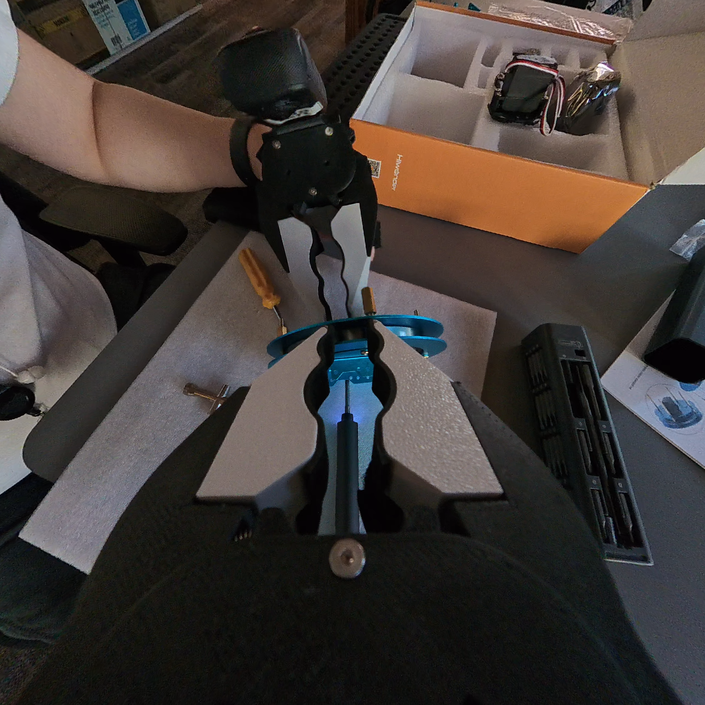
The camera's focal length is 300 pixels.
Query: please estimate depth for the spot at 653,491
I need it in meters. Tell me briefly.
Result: Around 0.234 m.
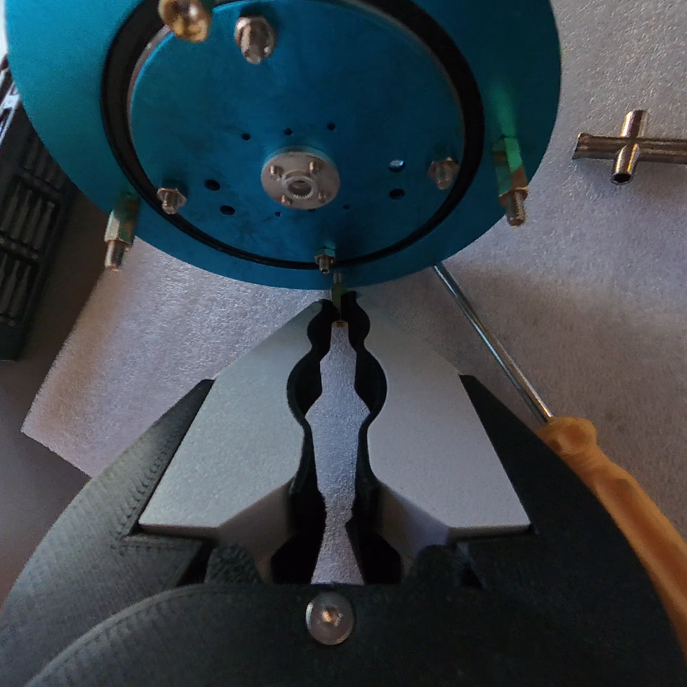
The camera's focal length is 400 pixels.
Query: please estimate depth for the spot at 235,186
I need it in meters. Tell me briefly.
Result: Around 0.098 m.
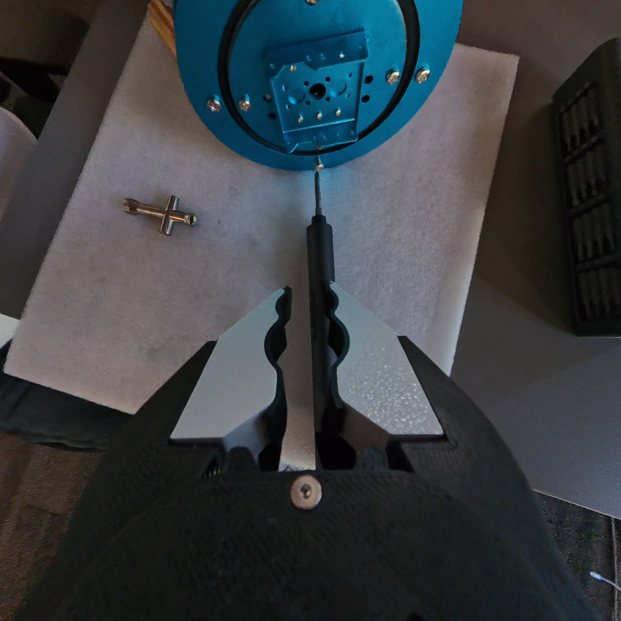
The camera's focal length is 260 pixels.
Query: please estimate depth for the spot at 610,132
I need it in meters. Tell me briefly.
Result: Around 0.147 m.
